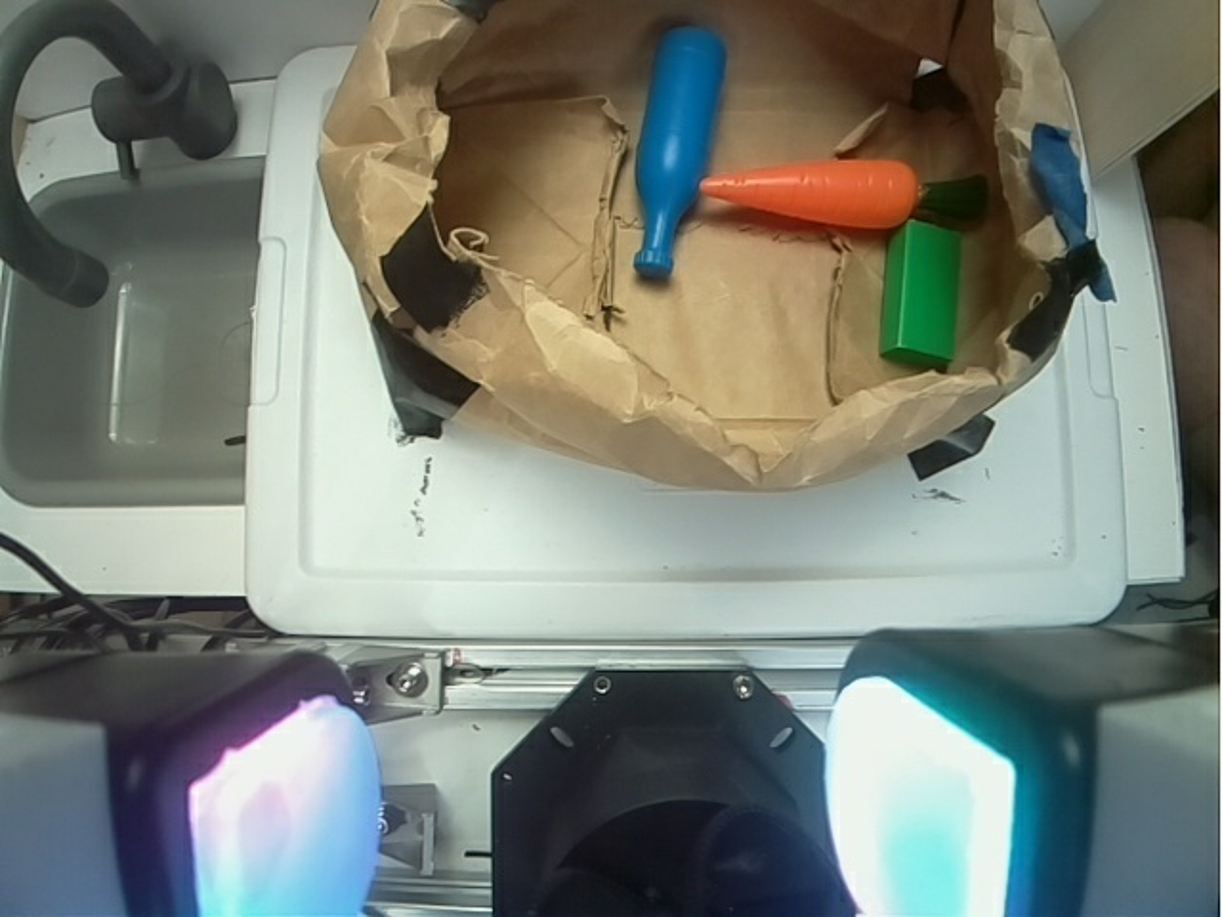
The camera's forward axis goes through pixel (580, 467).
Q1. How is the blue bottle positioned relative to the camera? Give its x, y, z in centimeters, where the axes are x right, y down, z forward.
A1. (4.8, -17.6, 26.9)

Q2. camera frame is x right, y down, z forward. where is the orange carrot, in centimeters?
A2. (11.1, -11.9, 26.5)

